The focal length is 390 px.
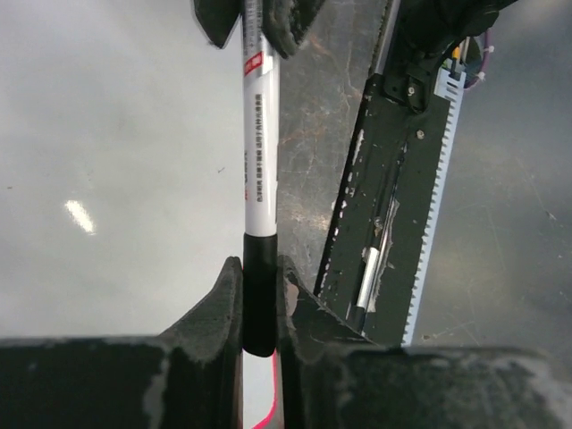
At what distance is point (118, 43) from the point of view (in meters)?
0.249

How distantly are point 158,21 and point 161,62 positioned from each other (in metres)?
0.032

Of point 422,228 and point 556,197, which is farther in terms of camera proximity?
point 556,197

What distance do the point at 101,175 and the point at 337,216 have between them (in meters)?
0.280

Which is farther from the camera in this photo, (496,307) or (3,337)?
(496,307)

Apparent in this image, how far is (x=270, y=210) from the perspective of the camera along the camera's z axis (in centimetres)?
11.6

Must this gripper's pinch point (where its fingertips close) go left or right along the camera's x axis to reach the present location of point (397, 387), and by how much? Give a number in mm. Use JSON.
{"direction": "right", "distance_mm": 19}

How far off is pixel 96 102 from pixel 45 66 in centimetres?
3.3

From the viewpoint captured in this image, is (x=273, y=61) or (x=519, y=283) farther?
(x=519, y=283)

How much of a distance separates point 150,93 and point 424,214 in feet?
1.152

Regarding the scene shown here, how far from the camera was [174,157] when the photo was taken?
0.279 metres

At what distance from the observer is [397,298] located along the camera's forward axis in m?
0.457

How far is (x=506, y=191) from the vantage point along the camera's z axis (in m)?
0.529

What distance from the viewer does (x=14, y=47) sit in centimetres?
19.3

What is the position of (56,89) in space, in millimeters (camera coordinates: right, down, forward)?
(-129, -70, 209)

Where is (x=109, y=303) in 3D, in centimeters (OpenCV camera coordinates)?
(-10.3, 5.2, 21.8)

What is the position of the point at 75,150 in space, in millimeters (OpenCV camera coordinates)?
(-121, -37, 214)

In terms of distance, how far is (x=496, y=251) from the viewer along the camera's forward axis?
513 millimetres

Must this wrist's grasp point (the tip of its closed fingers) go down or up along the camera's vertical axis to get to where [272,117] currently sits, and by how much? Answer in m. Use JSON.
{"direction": "up", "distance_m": 0.046}

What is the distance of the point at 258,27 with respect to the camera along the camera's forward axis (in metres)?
0.102

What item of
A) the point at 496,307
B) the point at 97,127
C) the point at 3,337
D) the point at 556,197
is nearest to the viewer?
the point at 3,337

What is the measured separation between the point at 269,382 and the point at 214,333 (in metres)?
0.032

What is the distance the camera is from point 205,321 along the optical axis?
3.29 inches

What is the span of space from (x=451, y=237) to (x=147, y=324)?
39.1 cm

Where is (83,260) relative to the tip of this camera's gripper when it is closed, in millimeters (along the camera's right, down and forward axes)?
(-104, 7, 61)

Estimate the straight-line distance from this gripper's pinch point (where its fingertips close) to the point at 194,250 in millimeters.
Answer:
143

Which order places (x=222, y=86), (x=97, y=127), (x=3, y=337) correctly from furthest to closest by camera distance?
(x=222, y=86)
(x=97, y=127)
(x=3, y=337)
